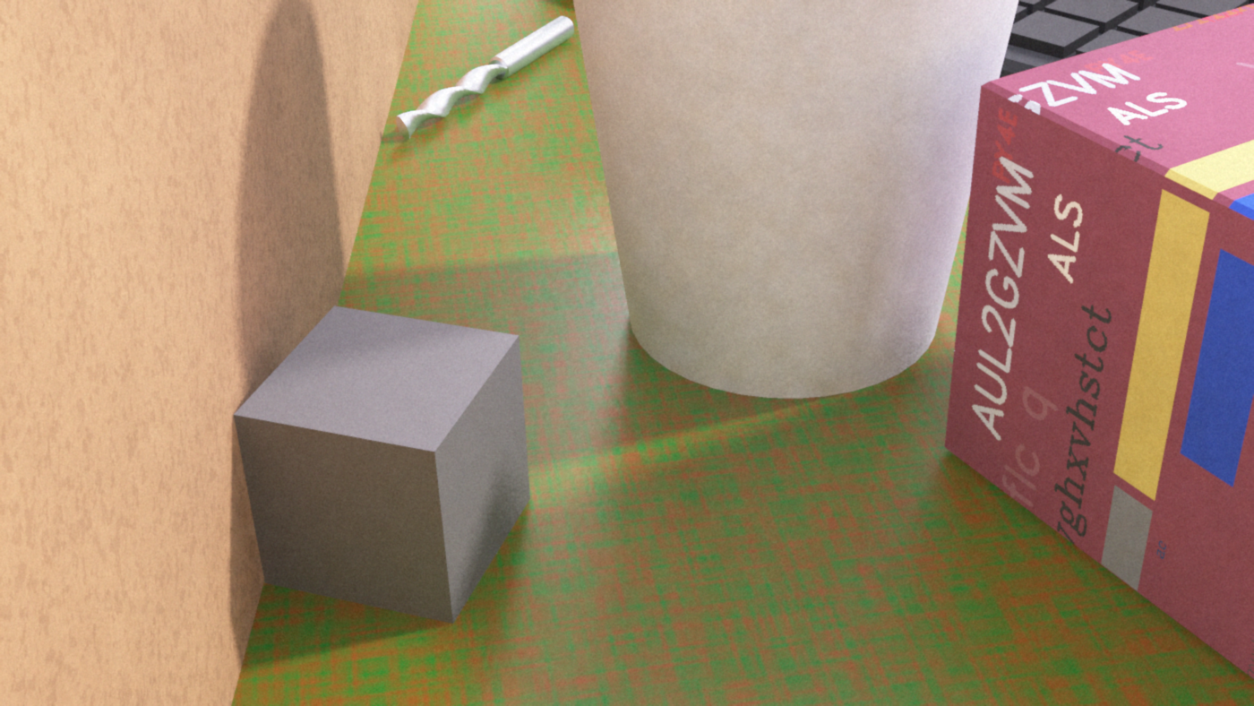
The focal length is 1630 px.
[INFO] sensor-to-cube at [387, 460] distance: 222 mm.
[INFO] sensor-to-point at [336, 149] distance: 316 mm.
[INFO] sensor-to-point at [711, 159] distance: 254 mm.
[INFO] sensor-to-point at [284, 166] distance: 267 mm.
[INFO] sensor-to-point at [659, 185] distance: 264 mm.
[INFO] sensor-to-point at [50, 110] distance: 158 mm.
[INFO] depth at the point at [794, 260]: 263 mm.
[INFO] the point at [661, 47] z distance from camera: 246 mm.
